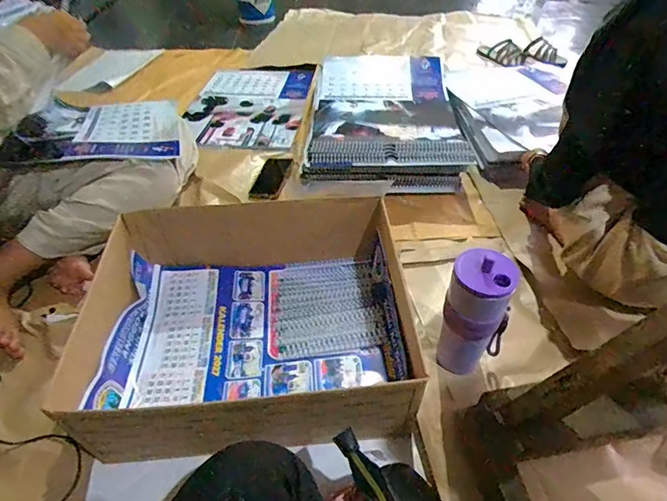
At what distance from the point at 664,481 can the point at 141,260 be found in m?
0.87

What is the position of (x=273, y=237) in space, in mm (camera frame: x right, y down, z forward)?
(-127, -27, 919)

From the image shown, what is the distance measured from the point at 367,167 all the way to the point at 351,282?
0.29m

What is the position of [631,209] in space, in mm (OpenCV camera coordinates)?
(481, -66, 692)

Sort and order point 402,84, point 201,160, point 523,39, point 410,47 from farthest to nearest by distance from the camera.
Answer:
1. point 523,39
2. point 410,47
3. point 402,84
4. point 201,160

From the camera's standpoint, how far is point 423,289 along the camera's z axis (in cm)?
83.0

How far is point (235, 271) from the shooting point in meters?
0.82

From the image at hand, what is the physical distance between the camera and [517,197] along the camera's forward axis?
103.3cm

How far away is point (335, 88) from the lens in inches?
52.53

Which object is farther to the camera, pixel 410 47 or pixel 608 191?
pixel 410 47

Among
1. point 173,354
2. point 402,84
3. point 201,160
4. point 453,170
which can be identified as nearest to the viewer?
point 173,354

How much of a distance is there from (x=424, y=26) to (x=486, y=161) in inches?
48.53

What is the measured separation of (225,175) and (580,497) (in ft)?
3.11

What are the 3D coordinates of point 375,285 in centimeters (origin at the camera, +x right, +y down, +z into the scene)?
(7.7, 6.4, 78.5)

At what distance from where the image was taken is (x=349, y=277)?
0.81 meters

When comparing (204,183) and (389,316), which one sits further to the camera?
(204,183)

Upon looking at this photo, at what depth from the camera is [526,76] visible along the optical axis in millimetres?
1465

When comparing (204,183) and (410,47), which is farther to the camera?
(410,47)

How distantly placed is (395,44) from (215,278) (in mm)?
1471

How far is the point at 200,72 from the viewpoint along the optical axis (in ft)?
5.74

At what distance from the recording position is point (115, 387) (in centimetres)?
63.1

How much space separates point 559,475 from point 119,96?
1634 mm

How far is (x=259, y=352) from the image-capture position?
2.325 feet
